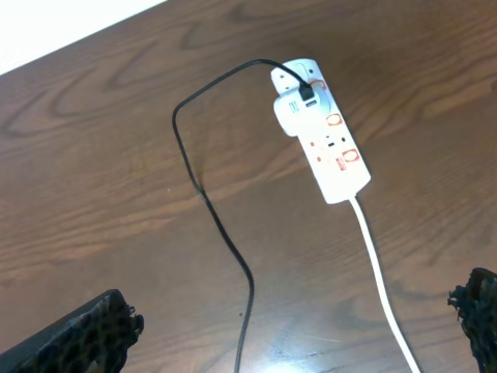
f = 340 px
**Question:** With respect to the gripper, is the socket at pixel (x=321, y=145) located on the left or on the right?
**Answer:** right

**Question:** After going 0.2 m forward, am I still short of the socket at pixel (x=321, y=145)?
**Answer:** yes

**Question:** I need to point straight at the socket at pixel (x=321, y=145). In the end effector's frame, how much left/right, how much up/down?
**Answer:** right by 0.046 m, down by 0.066 m

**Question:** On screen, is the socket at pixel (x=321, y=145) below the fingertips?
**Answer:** no

